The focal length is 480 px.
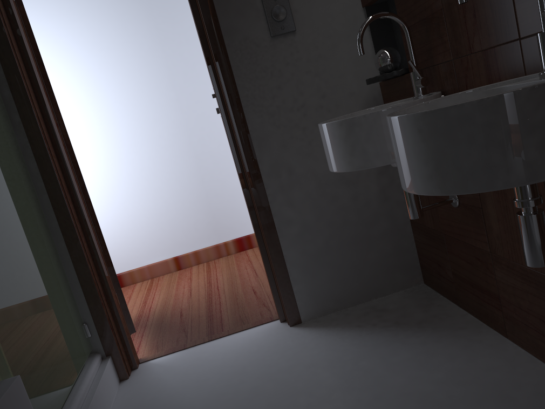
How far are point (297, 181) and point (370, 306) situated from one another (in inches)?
26.0

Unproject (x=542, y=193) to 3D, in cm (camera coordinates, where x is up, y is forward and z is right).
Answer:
(3, 124, 70)

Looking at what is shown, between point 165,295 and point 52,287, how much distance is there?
4.40 feet

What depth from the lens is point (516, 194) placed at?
1.05 metres

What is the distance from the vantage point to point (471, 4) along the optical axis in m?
1.31

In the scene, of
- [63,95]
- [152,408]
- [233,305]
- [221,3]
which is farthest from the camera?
[63,95]

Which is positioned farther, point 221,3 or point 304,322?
point 304,322

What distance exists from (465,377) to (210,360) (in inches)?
41.6

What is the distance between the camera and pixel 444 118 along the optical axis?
0.87m

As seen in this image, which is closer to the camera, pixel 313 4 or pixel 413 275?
pixel 313 4

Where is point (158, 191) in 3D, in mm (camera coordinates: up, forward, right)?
(95, 3574, -853)

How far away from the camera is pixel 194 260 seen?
3.66 m

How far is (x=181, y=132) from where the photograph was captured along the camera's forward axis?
3.54m

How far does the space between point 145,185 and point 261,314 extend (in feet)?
5.30

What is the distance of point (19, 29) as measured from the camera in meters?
1.92

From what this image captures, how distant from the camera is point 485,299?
1707 millimetres

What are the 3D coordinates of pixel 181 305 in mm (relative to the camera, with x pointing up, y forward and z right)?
(-605, 2858, -544)

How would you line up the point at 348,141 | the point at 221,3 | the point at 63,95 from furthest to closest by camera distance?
the point at 63,95, the point at 221,3, the point at 348,141

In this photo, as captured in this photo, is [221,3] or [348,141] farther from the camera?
[221,3]

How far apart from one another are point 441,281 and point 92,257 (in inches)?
59.6

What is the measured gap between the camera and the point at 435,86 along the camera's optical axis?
162 centimetres

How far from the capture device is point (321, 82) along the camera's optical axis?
205cm

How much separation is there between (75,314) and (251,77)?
1.23 m
